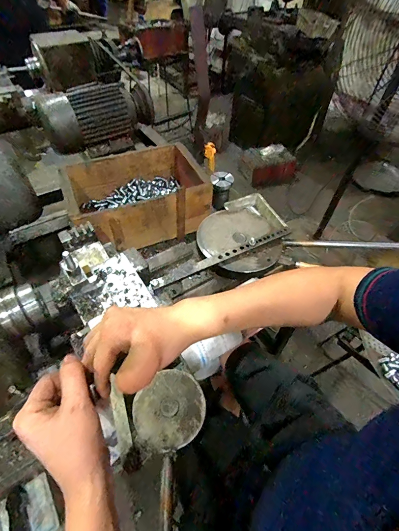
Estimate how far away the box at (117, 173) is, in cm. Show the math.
Opposite edges: (70, 218), (211, 185)
Actual size ≈ 40.7 cm
Size in the image = √((211 - 70)² + (218 - 185)²) = 145 px
Focal length ≈ 290 px
Distance = focal length × actual size / size in the image = 290 × 40.7 / 145 = 81.4 cm
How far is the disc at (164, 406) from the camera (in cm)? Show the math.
Opposite edges: (168, 369), (168, 453)
Actual size ≈ 11.5 cm
Size in the image = 453 - 369 = 84 px
Distance = focal length × actual size / size in the image = 290 × 11.5 / 84 = 39.7 cm
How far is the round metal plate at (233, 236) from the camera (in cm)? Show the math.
Opposite edges: (197, 244), (281, 245)
Actual size ≈ 18.8 cm
Size in the image = √((281 - 197)² + (245 - 244)²) = 84 px
Distance = focal length × actual size / size in the image = 290 × 18.8 / 84 = 64.9 cm
